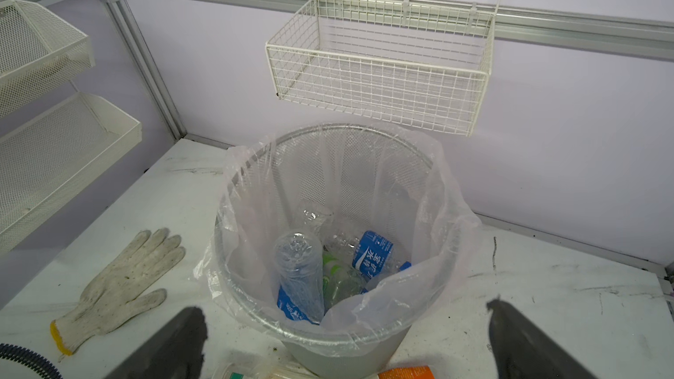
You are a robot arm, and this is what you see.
<question>Moving the white knitted glove which way, left or right, would make it less off-centre in the picture?
1. left 2. right</question>
<answer>2.</answer>
<question>Should the operator aim the camera further left or right to push the white knitted glove out of the frame sooner?
1. right 2. left</question>
<answer>1.</answer>
